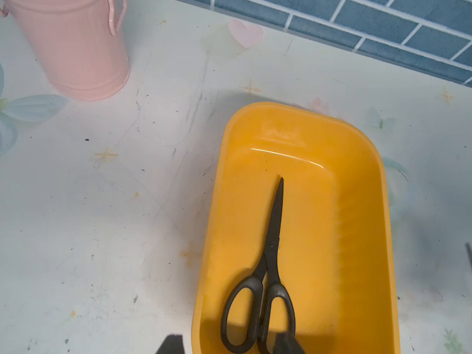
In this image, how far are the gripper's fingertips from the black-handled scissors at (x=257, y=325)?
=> 16.1cm
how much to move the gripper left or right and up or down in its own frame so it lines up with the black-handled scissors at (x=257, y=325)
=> 2.7cm to the right, 12.5cm down
